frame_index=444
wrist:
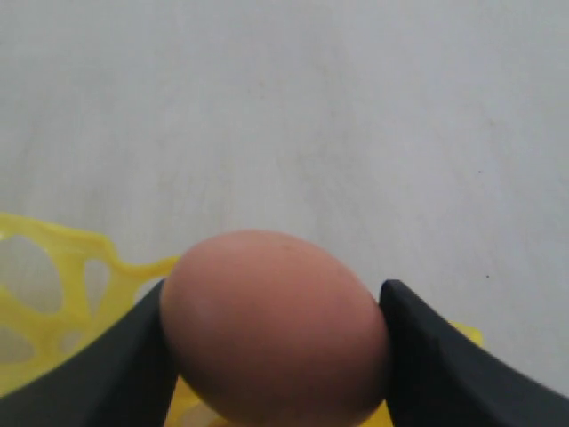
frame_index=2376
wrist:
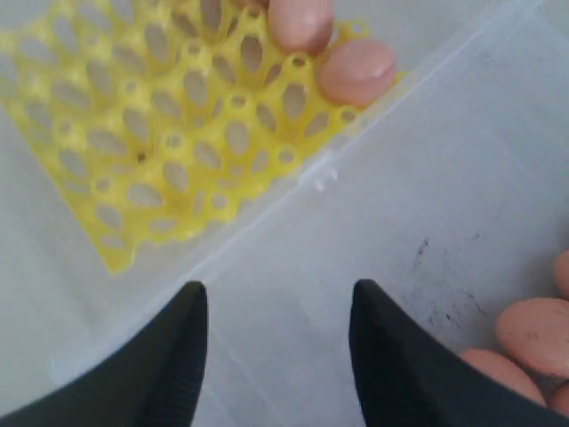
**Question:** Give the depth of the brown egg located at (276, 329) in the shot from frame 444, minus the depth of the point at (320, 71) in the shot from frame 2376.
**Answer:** -19 cm.

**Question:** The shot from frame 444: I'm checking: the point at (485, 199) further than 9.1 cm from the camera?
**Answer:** Yes.

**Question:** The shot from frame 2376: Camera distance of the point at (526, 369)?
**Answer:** 25 cm.

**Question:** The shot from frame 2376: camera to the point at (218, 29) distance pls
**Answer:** 32 cm.

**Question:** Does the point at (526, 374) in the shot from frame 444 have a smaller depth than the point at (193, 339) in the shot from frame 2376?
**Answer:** No.

